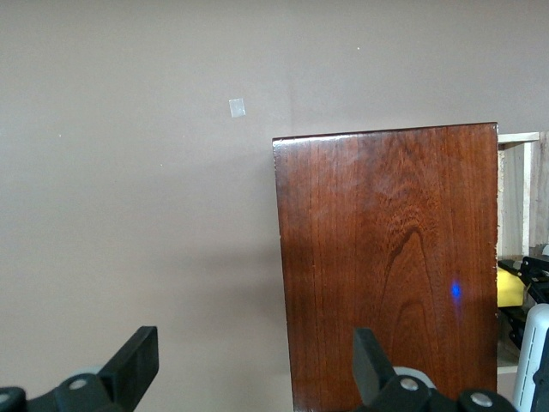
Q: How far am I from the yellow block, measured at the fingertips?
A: 41.9 centimeters
